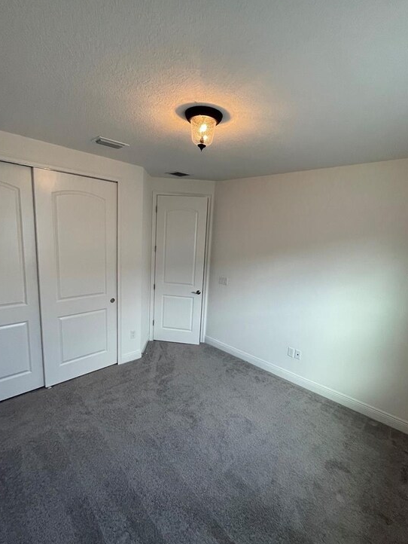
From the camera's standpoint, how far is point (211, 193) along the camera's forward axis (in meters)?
3.67

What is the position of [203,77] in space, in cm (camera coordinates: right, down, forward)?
(0, -88, 122)

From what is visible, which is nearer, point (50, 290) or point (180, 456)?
point (180, 456)

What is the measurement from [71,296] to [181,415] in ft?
5.20

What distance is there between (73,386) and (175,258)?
6.37 feet

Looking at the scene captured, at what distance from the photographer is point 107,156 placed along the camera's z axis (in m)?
2.65

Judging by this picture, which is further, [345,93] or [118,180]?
[118,180]

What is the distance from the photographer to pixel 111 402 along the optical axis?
248cm

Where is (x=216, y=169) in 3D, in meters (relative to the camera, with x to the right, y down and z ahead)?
(0.14, -1.12, 2.93)

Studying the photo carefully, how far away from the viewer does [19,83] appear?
1367 mm

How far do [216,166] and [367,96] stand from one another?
1.64m

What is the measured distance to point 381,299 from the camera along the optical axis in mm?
2374

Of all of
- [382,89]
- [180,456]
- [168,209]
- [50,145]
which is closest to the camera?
[382,89]

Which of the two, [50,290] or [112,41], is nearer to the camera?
[112,41]

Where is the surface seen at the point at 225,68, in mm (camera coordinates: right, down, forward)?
(93, -873, 1159)

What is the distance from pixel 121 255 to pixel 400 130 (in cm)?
264

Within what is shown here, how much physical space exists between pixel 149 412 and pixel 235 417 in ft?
2.58

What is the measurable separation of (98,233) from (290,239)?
2089 mm

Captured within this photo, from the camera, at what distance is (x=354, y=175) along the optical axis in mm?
2480

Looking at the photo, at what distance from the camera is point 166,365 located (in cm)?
322

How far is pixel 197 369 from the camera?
318cm

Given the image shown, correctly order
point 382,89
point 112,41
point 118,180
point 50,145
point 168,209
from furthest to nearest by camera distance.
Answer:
point 168,209
point 118,180
point 50,145
point 382,89
point 112,41

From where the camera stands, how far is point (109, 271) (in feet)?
9.67
